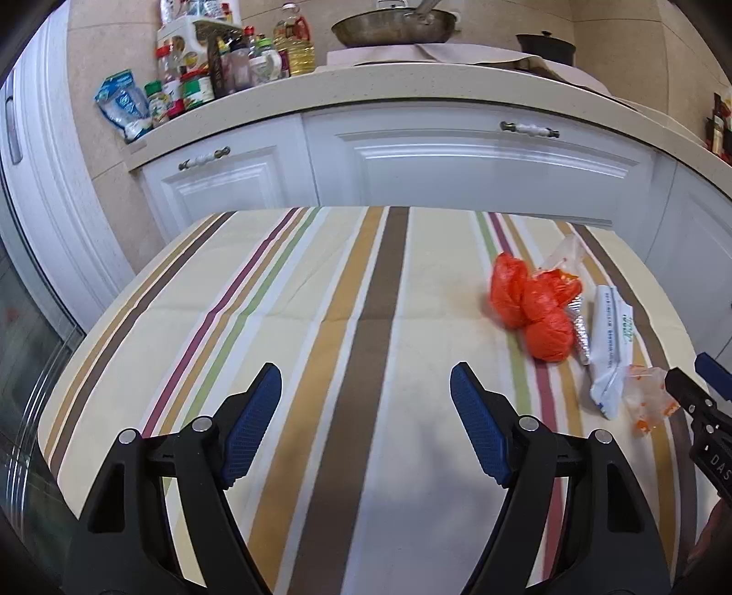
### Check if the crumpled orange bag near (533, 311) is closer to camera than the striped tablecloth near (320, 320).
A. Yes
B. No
A

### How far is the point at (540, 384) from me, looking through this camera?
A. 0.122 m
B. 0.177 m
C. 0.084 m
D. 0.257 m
B

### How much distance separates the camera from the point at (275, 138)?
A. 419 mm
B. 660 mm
A

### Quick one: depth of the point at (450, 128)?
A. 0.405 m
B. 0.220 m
A

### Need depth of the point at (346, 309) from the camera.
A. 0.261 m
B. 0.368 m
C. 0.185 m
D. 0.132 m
A

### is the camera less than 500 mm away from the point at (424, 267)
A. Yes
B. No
A

